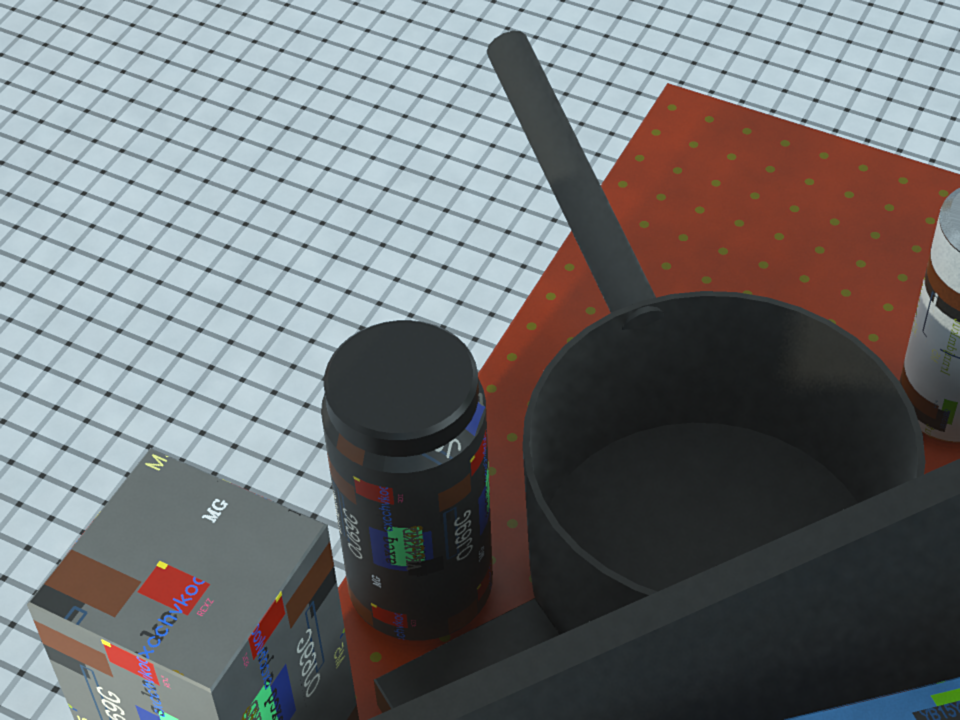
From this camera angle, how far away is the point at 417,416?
71.0 cm

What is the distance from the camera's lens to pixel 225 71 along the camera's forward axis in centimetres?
219.1

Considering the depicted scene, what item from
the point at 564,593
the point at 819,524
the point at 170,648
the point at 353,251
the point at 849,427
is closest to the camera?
the point at 170,648

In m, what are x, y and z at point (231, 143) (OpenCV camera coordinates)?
(-0.289, -0.252, 2.110)

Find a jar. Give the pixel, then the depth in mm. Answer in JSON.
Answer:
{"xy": [410, 477], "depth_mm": 721}

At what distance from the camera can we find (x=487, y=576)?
0.816m

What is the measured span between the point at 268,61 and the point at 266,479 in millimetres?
627

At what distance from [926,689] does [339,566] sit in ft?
3.623

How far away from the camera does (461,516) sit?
2.480 feet

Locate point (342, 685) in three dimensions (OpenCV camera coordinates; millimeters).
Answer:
(-51, 120, 669)

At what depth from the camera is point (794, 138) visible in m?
1.025

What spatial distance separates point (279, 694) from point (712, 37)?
1.707 metres

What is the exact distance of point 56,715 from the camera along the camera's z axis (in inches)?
64.53

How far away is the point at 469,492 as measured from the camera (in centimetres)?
74.9

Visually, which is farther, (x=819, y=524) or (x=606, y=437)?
(x=606, y=437)

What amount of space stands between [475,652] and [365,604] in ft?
0.184

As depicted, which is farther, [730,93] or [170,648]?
[730,93]

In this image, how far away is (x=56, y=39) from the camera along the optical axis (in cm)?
223.7
